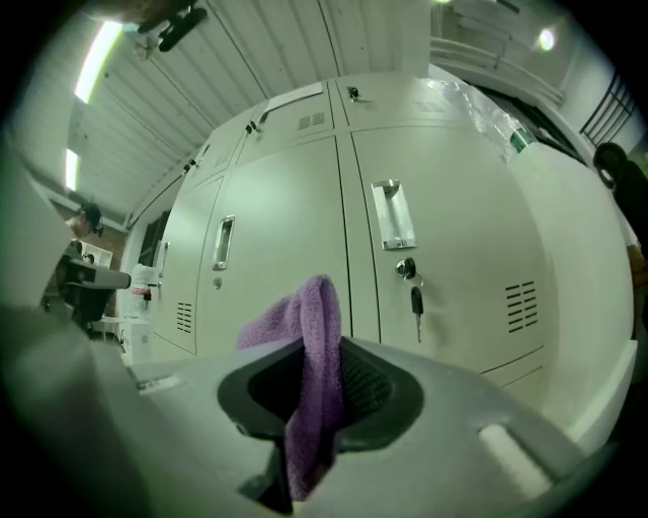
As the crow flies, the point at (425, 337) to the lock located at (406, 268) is 8 cm.
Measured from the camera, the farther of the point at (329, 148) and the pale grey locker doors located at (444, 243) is the point at (329, 148).
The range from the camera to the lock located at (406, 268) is 15 cm.
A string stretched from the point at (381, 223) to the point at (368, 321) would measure 12 cm.
